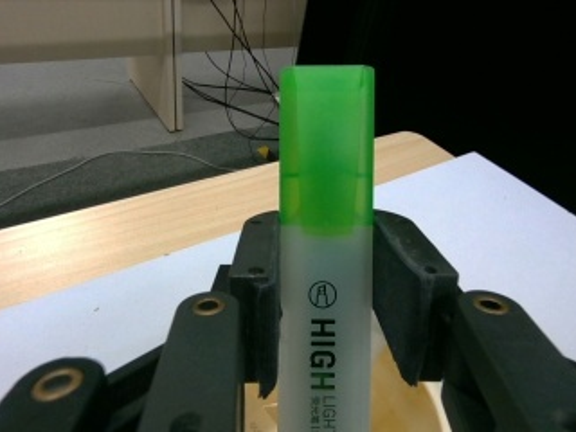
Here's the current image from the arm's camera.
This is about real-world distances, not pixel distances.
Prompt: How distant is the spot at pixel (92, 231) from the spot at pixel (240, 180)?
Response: approximately 5.8 inches

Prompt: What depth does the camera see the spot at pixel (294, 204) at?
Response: approximately 3.5 inches

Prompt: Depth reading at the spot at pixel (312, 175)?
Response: approximately 3.4 inches

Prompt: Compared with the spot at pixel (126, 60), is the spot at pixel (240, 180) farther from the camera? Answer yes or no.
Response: no

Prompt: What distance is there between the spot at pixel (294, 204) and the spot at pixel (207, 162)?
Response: approximately 59.6 inches

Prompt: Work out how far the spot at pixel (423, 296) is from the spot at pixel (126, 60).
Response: approximately 85.2 inches

